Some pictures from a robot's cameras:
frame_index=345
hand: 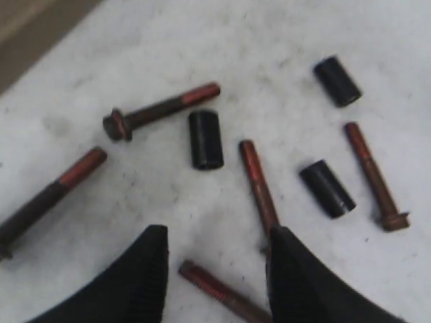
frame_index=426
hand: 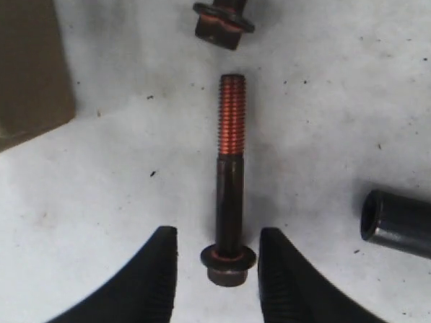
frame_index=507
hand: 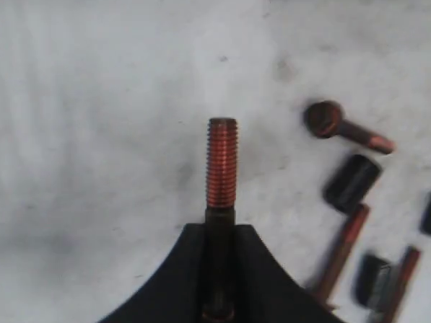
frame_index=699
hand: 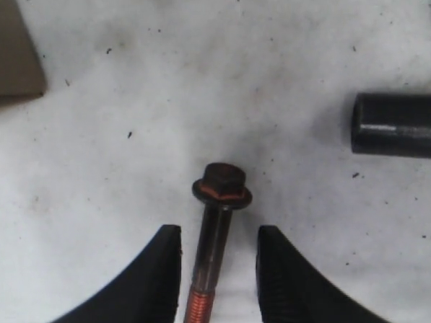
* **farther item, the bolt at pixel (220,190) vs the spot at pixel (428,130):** bolt at pixel (220,190)
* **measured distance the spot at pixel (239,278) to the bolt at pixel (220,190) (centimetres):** 4
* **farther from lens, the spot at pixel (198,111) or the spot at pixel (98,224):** spot at pixel (98,224)
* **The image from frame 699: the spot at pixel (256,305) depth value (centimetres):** 14
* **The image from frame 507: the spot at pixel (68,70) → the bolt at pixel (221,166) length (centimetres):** 7
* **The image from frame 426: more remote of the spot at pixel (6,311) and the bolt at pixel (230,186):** spot at pixel (6,311)
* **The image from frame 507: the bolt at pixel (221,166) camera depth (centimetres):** 10
